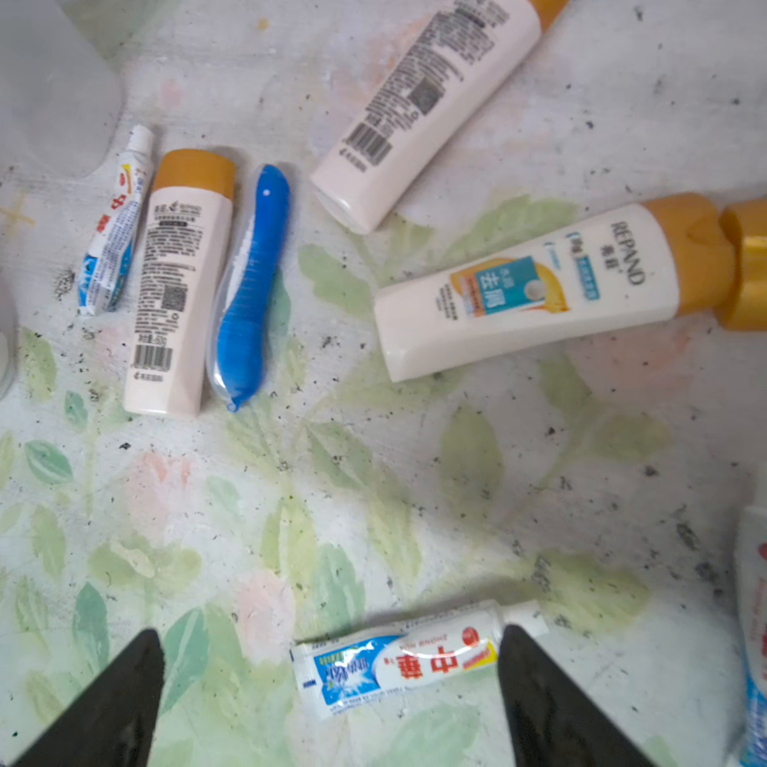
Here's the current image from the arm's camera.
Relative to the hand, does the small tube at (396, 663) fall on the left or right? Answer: right
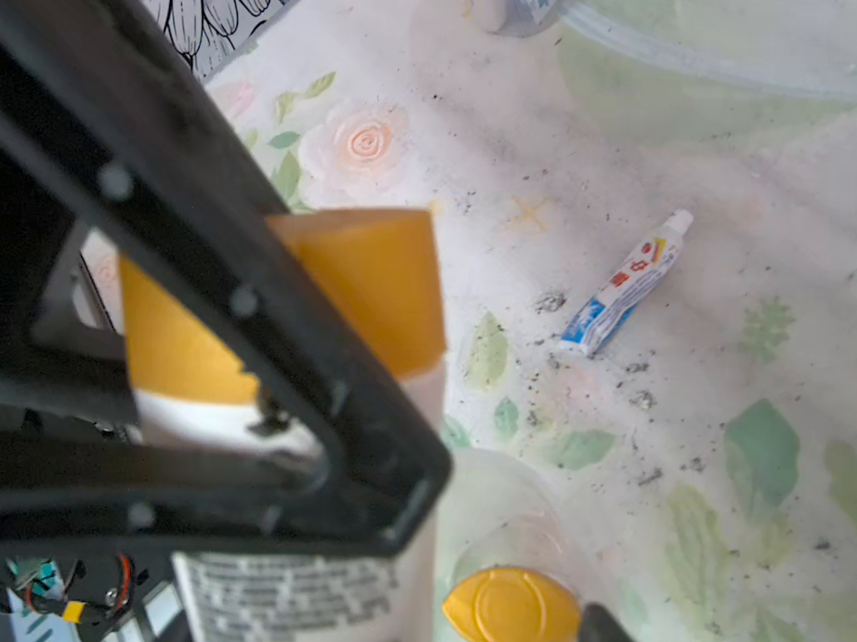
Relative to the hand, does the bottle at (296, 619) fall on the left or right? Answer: left
